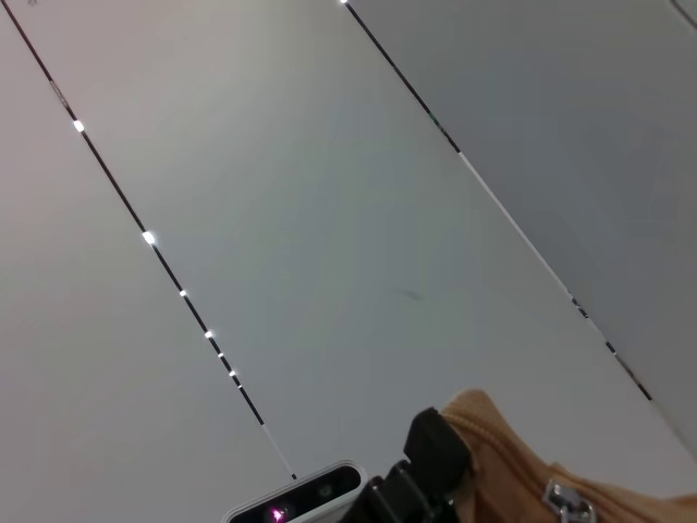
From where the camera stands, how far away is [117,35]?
2.906 feet

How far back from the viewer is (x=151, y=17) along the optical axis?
89.6cm

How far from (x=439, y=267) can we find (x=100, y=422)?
433 millimetres

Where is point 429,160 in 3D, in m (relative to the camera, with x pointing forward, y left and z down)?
(0.861, -0.096, -0.134)

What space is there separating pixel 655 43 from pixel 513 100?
0.681ft

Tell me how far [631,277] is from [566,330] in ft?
0.41

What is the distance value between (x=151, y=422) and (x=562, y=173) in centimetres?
53.0

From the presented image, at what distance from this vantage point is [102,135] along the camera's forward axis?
33.26 inches

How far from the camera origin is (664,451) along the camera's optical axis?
0.77 metres

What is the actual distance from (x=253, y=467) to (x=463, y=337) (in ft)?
0.94

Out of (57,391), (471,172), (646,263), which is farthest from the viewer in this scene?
(471,172)

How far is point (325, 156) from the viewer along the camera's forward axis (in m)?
0.86

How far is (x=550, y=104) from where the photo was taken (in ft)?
2.18

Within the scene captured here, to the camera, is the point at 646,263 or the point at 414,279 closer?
the point at 646,263

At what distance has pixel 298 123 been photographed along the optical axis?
86.7cm

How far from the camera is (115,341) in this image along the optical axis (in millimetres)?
772

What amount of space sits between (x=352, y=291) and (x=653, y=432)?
38.9 cm

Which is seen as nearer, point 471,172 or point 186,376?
point 186,376

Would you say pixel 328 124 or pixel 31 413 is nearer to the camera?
pixel 31 413

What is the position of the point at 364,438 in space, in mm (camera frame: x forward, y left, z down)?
(757, -9, 201)

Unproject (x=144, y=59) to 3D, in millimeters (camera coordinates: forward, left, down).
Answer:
(879, 280, -269)

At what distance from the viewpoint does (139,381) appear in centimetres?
76.0

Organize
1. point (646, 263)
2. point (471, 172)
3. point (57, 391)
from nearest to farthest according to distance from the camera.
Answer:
point (646, 263) → point (57, 391) → point (471, 172)
